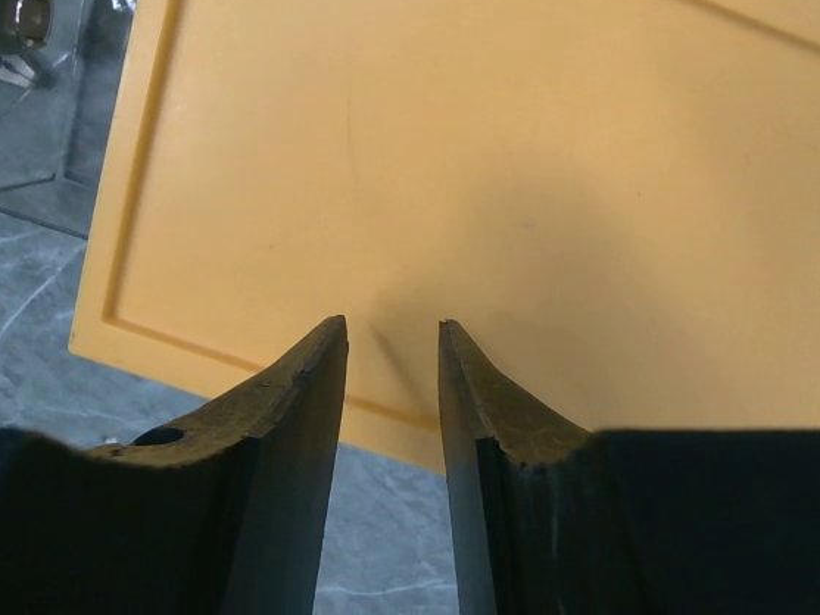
The smooth box at (488, 130) within 10 centimetres of the fingers' ends? Write 1 for yes and 0 for no. 1
